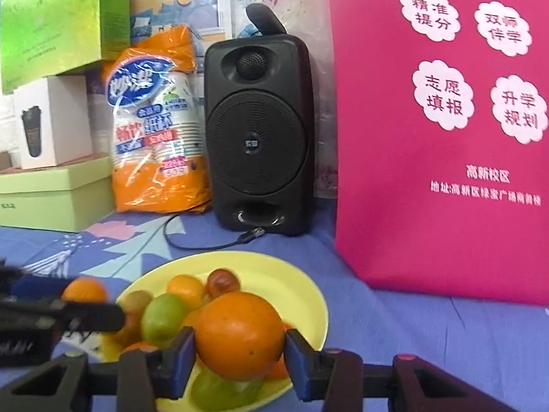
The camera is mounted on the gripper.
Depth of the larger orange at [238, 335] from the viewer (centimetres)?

The larger orange at [238, 335] sits about 12.3 cm away.

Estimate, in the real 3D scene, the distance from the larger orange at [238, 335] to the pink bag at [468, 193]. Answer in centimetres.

Just about 26.4 cm.

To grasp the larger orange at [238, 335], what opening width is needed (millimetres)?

35 mm wide.

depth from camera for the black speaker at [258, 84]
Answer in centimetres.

Close to 32.9 cm.

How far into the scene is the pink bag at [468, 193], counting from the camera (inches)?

Looks like 10.1 in.

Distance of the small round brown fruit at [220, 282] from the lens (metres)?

The camera is 0.287 m from the small round brown fruit at [220, 282].

